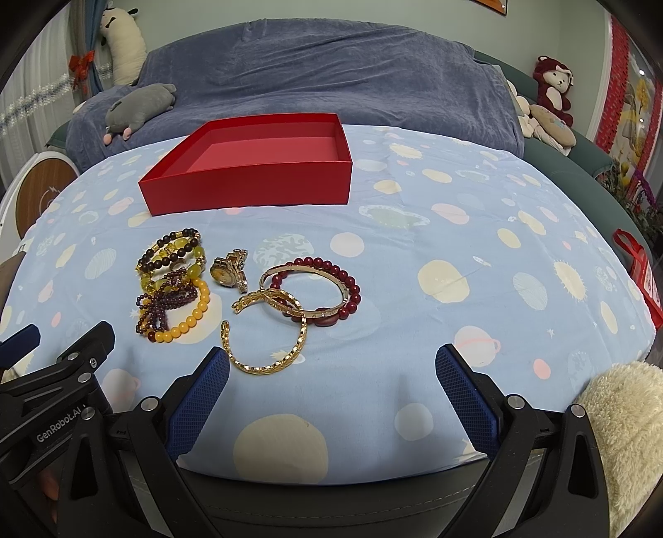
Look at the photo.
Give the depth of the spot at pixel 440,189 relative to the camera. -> roughly 31 centimeters
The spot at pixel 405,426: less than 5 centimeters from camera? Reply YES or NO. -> NO
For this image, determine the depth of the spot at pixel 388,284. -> roughly 20 centimeters
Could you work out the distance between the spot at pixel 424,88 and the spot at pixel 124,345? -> roughly 146 centimeters
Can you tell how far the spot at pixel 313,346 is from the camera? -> roughly 16 centimeters
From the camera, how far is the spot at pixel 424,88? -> roughly 98 centimeters
